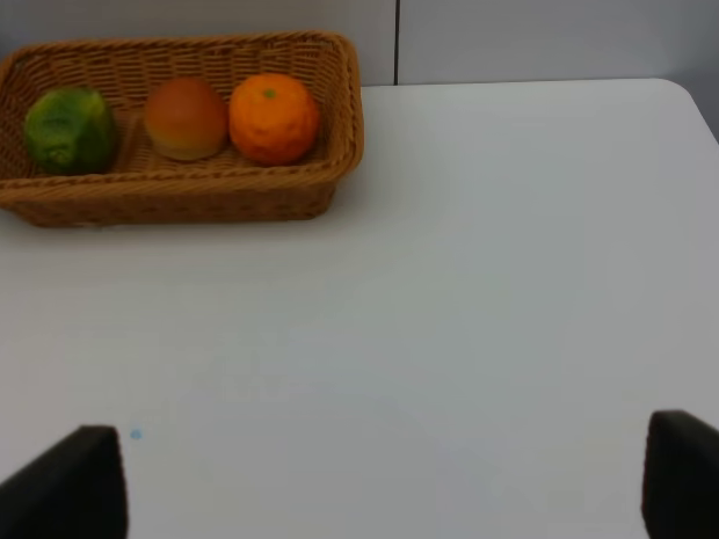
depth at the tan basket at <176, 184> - 48.9 cm
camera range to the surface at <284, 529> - 38.5 cm
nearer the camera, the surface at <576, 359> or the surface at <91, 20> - the surface at <576, 359>
